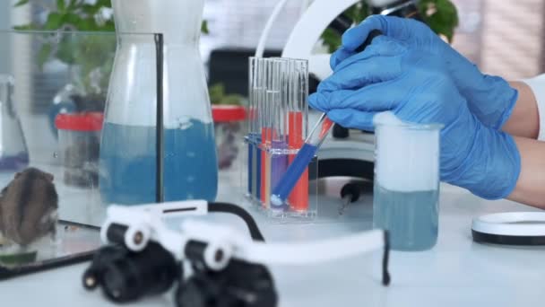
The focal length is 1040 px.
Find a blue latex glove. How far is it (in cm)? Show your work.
Pixel: (420, 104)
Edges: (341, 63), (517, 174)
Span in pixels = sqrt((517 - 341)^2 + (174 - 63)^2) = 208 px
Physical span ≈ 19.8 cm
Depth = focal length * physical span / span in pixels = 1040 * 19.8 / 208 = 99.0 cm
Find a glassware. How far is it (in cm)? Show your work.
Pixel: (407, 182)
Edges: (398, 119), (410, 249)
Span in pixels = sqrt((410 - 398)^2 + (249 - 119)^2) = 131 px
Physical span ≈ 11.3 cm
Depth = focal length * physical span / span in pixels = 1040 * 11.3 / 131 = 89.7 cm
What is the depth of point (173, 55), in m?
1.01
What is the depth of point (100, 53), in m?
0.95
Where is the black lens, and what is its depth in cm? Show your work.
Pixel: (140, 274)
Edges: (103, 286), (176, 261)
Span in pixels = sqrt((176 - 103)^2 + (286 - 261)^2) = 77 px
Physical span ≈ 5.5 cm
Depth = focal length * physical span / span in pixels = 1040 * 5.5 / 77 = 74.3 cm
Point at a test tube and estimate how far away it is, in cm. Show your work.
Pixel: (279, 123)
Edges: (277, 209), (281, 58)
Span in pixels = sqrt((281 - 277)^2 + (209 - 58)^2) = 151 px
Physical span ≈ 14.8 cm
Depth = focal length * physical span / span in pixels = 1040 * 14.8 / 151 = 101.9 cm
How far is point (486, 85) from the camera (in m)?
1.12
